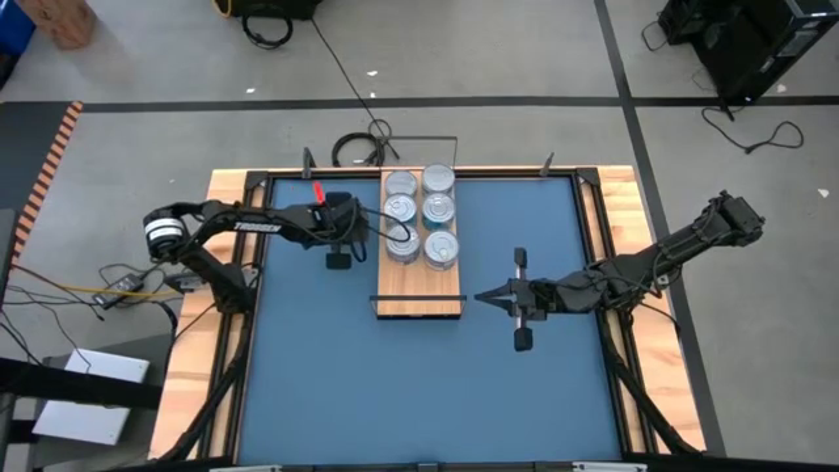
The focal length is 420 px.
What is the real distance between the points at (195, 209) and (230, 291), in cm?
24.6
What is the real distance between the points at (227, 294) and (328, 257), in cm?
23.6
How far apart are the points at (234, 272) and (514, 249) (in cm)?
59.9
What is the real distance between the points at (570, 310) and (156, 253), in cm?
70.3
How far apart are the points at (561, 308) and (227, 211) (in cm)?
60.4
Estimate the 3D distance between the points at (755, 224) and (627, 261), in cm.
22.6
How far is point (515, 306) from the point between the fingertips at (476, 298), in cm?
7.7
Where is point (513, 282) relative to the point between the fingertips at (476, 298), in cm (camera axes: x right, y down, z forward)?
6.2, -3.4, -3.4
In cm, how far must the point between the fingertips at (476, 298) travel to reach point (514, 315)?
7.9
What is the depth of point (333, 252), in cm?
102.5
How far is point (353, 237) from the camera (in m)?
0.98
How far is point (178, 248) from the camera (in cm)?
68.2
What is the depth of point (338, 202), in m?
1.00
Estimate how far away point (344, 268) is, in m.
1.01
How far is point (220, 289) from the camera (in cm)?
88.8
